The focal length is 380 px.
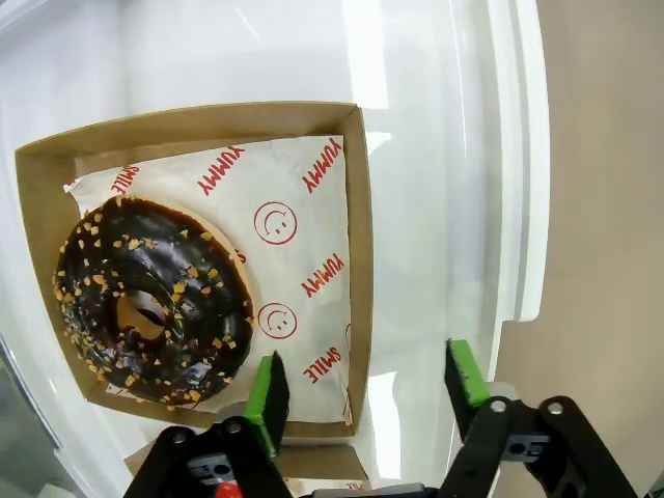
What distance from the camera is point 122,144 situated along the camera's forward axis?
13.5 centimetres

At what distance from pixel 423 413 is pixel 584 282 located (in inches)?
4.18

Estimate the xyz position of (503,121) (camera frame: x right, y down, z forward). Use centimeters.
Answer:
(6.0, -4.6, 11.6)

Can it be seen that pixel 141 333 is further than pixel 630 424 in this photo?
No

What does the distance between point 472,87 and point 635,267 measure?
0.441 ft

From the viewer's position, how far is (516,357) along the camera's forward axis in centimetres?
17.3

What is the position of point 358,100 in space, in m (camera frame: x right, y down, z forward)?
(0.010, -0.057, 0.131)

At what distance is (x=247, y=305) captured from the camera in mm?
142

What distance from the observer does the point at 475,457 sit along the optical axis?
74mm

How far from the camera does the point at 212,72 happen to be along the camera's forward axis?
0.424ft

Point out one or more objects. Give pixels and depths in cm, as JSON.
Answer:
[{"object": "box", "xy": [358, 239], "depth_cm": 13.8}]

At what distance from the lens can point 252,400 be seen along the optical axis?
4.37 inches

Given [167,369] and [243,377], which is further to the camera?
[243,377]

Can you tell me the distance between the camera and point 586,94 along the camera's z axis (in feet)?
0.423

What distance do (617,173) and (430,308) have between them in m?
0.114

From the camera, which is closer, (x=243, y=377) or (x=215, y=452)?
(x=215, y=452)

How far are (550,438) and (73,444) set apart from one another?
11.63 inches

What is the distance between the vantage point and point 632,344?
17.0 centimetres
